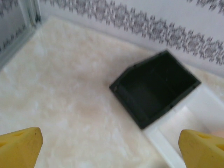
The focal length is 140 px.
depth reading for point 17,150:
2.8 inches
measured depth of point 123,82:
13.2 inches
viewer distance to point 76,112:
11.9 inches
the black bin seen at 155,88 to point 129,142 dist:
6.8 inches
